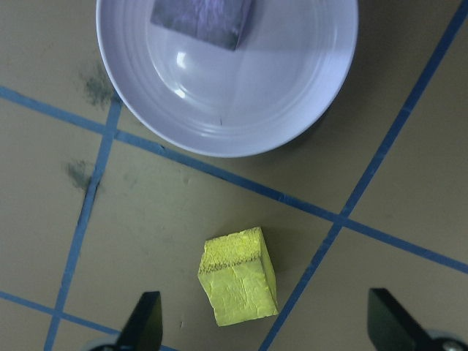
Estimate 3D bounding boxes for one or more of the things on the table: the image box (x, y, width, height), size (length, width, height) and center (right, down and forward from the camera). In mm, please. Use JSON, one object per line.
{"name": "yellow cube", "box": [198, 227, 80, 99], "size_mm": [62, 61, 59], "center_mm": [7, 94, 330]}

